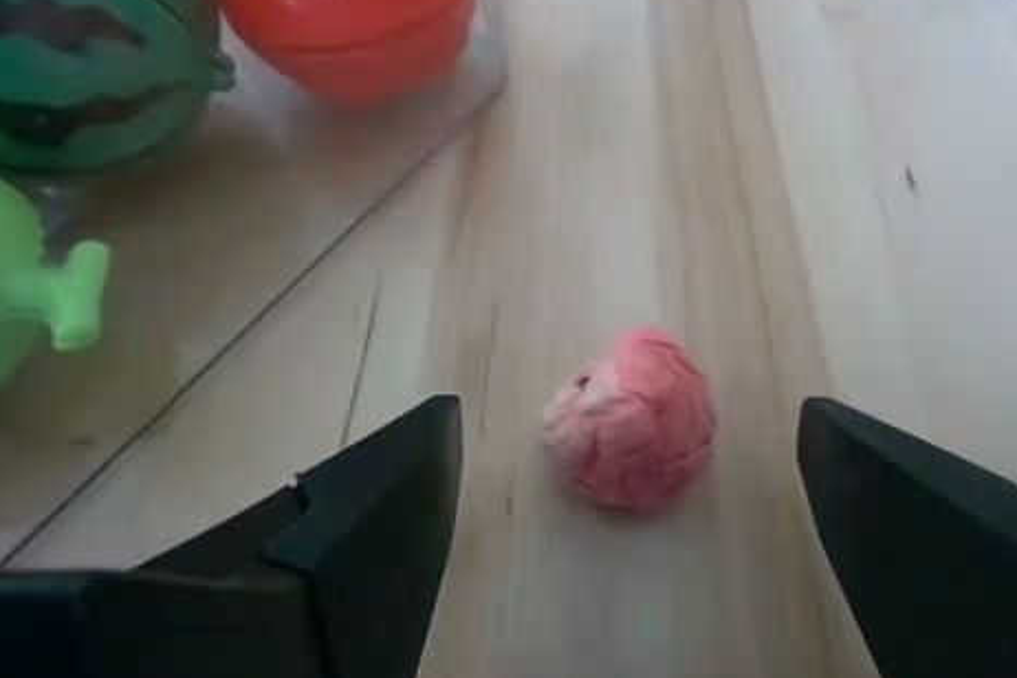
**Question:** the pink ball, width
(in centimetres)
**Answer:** 2.9 cm

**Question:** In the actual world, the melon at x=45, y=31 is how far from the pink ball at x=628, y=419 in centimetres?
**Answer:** 10.9 cm

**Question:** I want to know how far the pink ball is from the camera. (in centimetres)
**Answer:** 11.0 cm

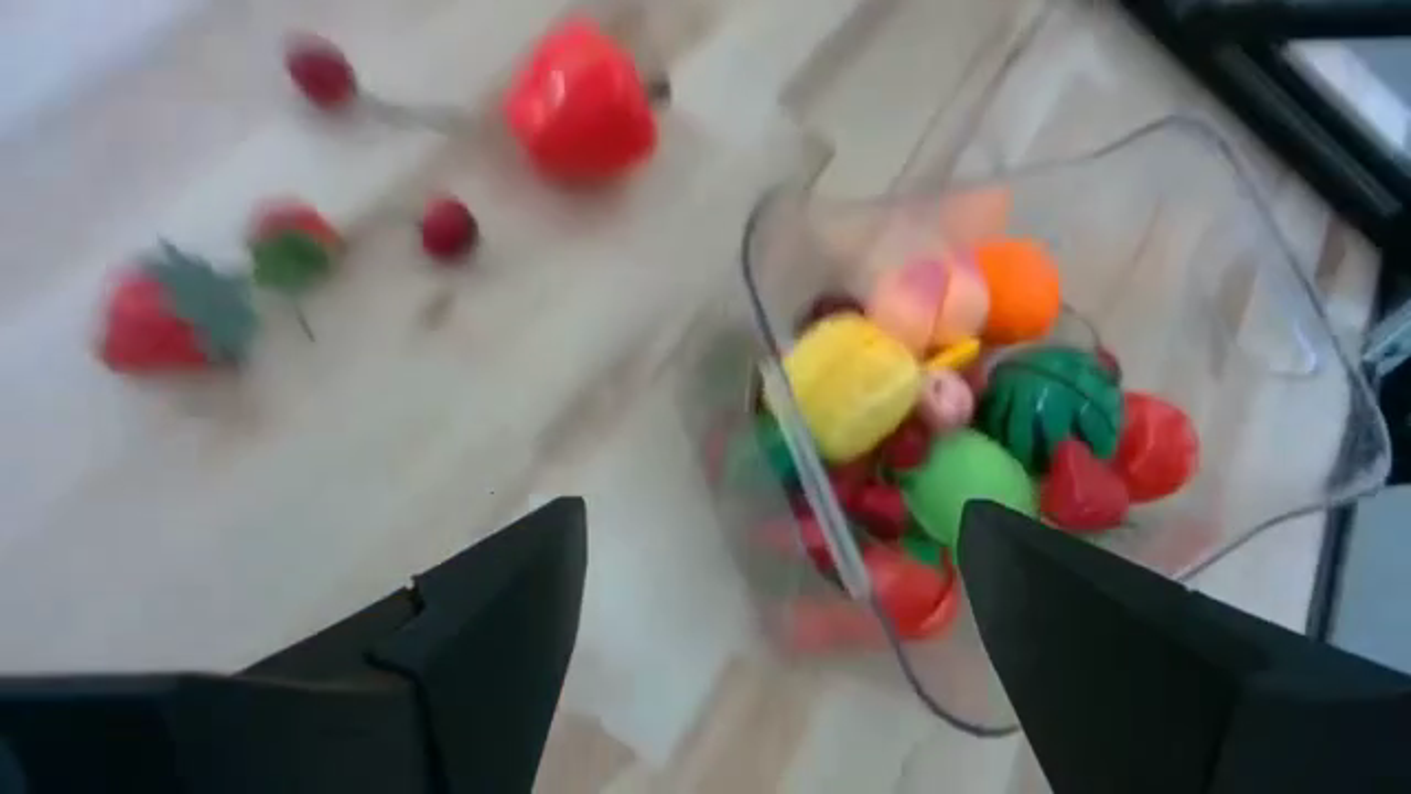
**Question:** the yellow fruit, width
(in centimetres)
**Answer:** 4.7 cm

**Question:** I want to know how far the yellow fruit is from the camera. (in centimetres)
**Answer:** 25.2 cm

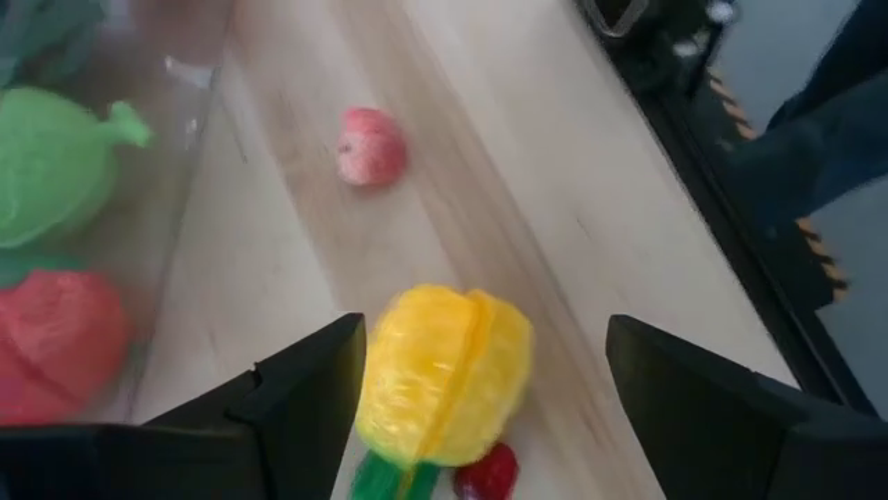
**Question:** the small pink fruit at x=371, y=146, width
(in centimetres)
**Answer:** 2.4 cm

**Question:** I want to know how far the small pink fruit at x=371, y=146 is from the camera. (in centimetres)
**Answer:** 15.6 cm

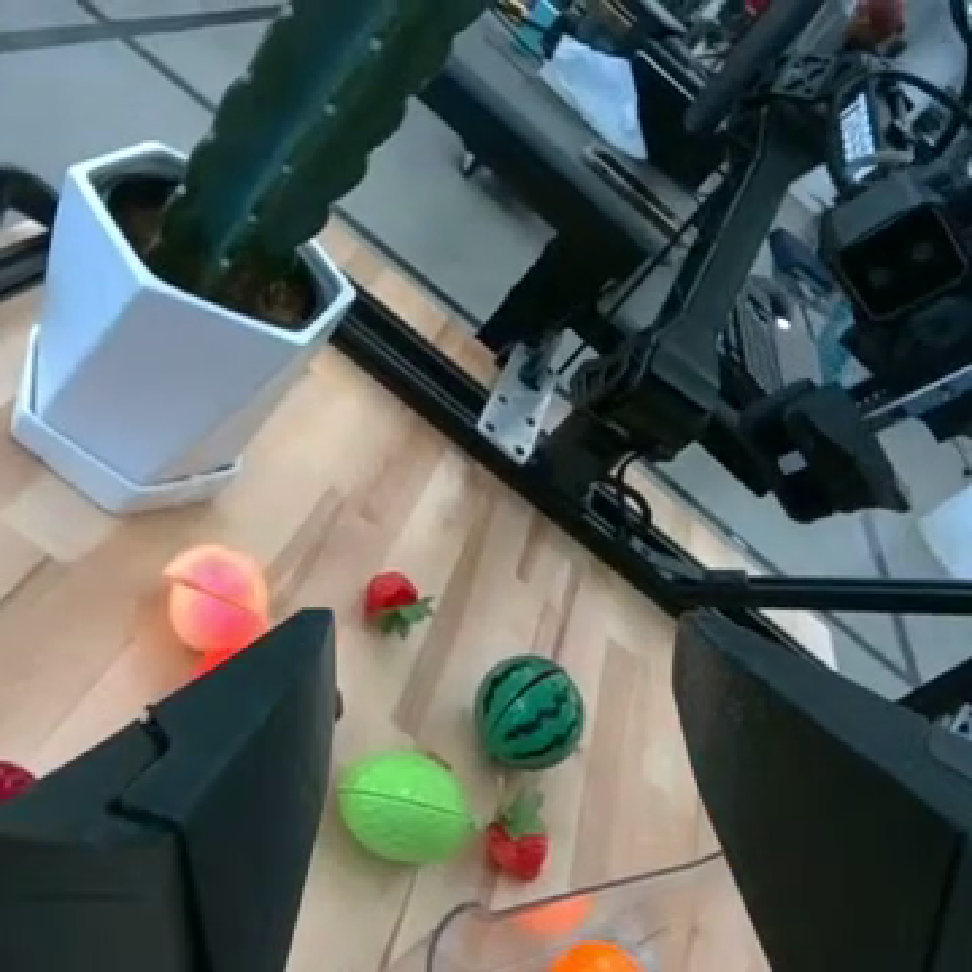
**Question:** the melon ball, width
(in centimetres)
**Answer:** 6.0 cm

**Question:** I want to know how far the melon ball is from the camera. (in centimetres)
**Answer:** 47.5 cm

